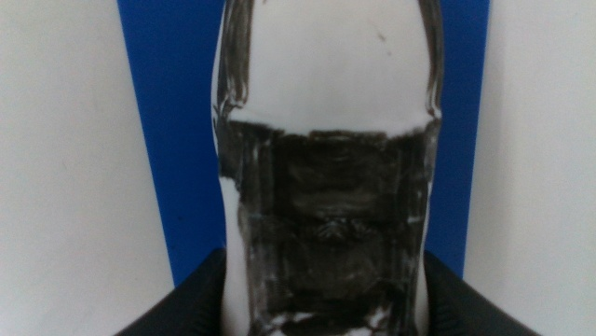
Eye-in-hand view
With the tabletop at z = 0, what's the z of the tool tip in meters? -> Approximately 0.017 metres
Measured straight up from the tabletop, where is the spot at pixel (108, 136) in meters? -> Approximately 0.000 metres
